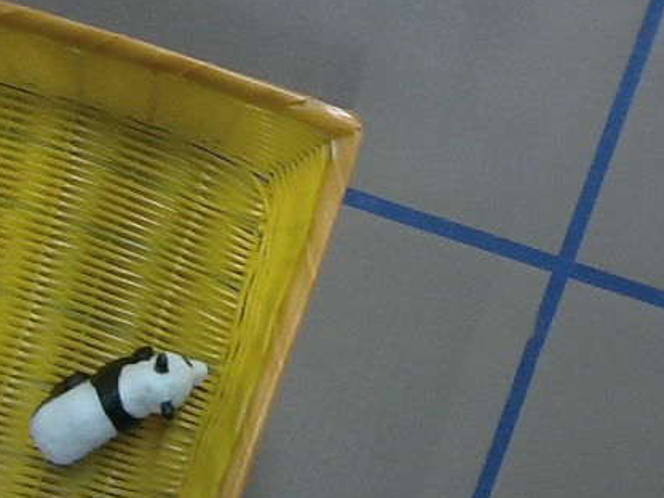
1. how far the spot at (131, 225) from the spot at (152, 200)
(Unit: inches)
Best guess: 0.7 in.
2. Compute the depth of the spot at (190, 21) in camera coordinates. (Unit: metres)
It's roughly 0.403 m from the lens.
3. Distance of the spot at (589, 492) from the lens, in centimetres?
Close to 44.6 cm.
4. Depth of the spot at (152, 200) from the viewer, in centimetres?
The spot at (152, 200) sits about 40.2 cm away.
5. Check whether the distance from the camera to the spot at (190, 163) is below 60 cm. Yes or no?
yes
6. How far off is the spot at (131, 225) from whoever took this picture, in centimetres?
Estimated at 40.2 cm.
